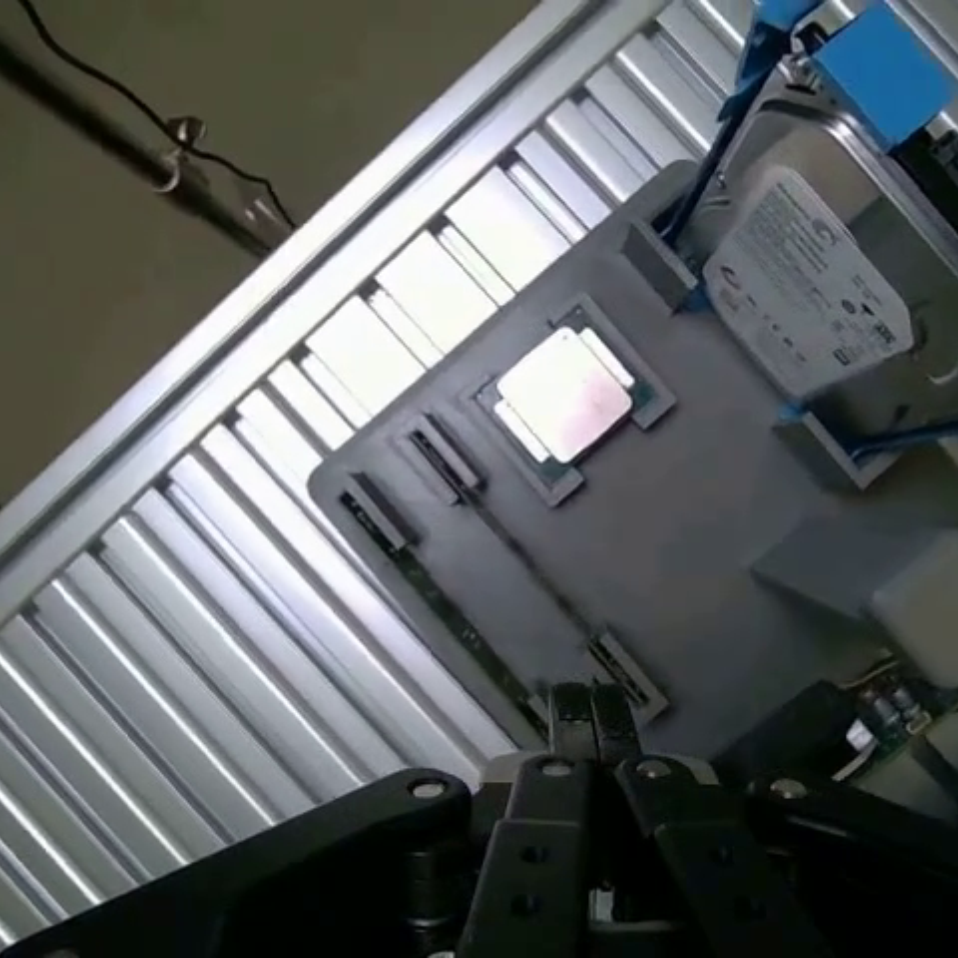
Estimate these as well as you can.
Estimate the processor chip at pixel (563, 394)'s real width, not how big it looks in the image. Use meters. Maybe 0.049 meters.
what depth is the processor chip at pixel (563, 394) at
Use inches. Estimated at 11.9 inches.
